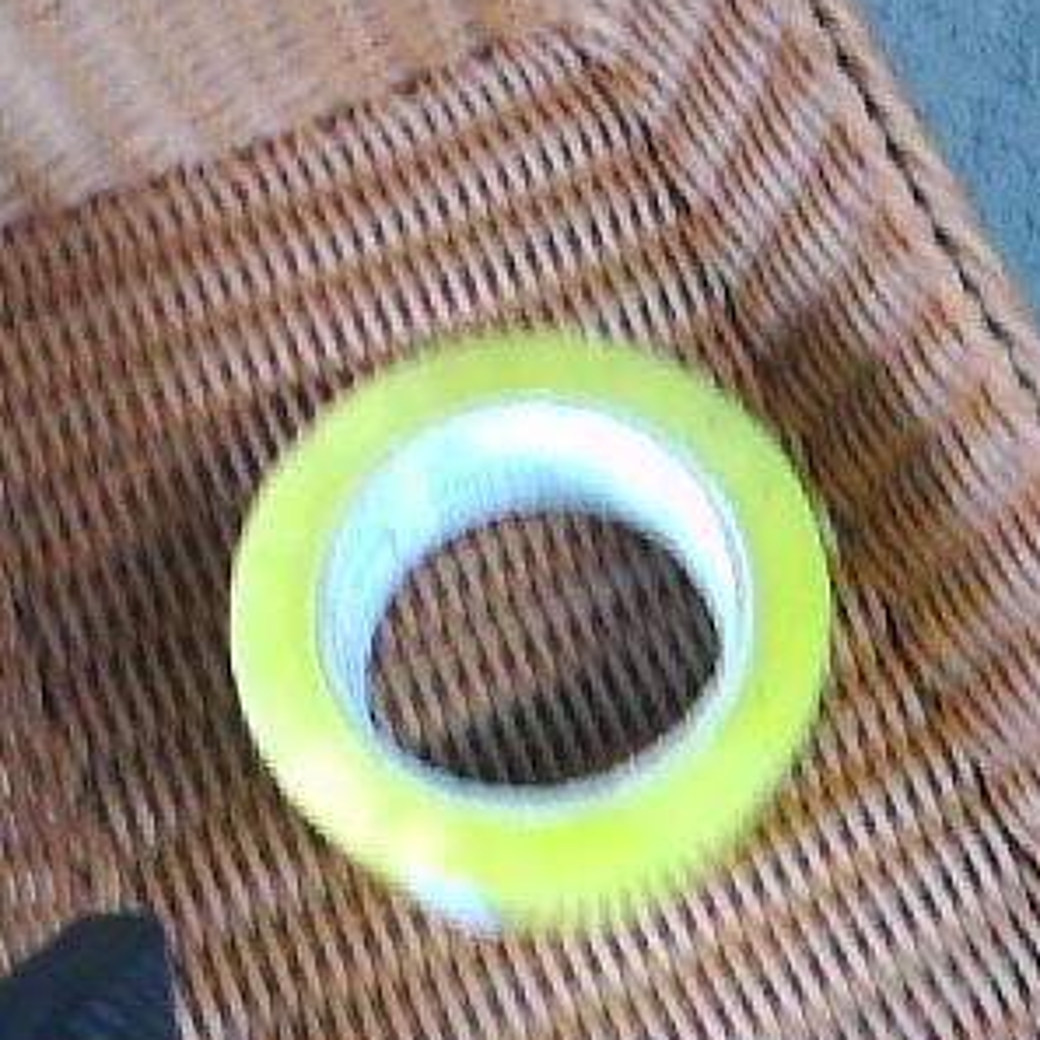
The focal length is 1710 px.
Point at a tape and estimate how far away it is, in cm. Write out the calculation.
Location: (495, 428)
Edges: (285, 457), (775, 783)
Apparent size = sqrt((775 - 285)**2 + (783 - 457)**2) = 589 px
Physical size ~ 11.0 cm
Distance from the camera = focal length * physical size / apparent size = 1710 * 11.0 / 589 = 31.9 cm
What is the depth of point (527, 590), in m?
0.366
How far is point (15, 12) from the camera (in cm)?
35.9
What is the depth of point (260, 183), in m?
0.398
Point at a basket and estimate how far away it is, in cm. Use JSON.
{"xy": [19, 229], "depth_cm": 39.1}
